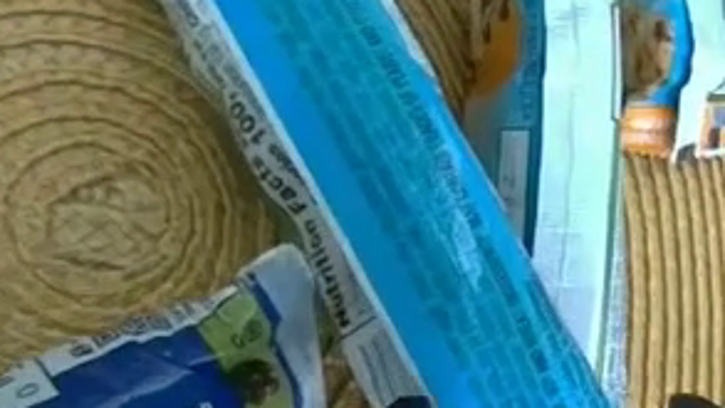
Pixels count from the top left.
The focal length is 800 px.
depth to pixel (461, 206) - 0.117 m
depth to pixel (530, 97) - 0.139 m
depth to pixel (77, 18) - 0.134 m
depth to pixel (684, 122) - 0.168 m
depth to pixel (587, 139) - 0.137 m
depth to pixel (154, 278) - 0.126 m
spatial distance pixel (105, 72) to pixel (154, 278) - 0.033 m
